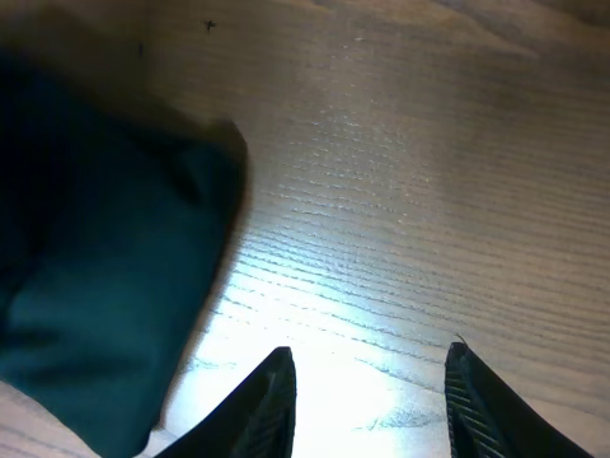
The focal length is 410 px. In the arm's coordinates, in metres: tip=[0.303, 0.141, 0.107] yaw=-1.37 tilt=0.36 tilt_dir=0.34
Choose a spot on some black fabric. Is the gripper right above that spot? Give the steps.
Black fabric: pixel (101, 197)
Going straight down, the gripper lands at: (381, 279)
Gap right in the picture: about -0.140 m
Gap up in the picture: about 0.041 m
Picture right, in the arm's axes = (cos(yaw), sin(yaw)) = (cos(-1.37), sin(-1.37)) = (0.199, -0.980)
Picture up, in the arm's axes = (-sin(yaw), cos(yaw)) = (0.980, 0.199)
Move = gap right * picture right + gap up * picture up = -0.140 * (0.199, -0.980) + 0.041 * (0.980, 0.199) = (0.012, 0.145) m
New position = tip + move = (0.303, 0.141) + (0.012, 0.145) = (0.315, 0.286) m
Length of the move = sqrt(0.012^2 + 0.145^2) = 0.145 m
Lined up (within 0.02 m)? 0.145 >= 0.02, so no
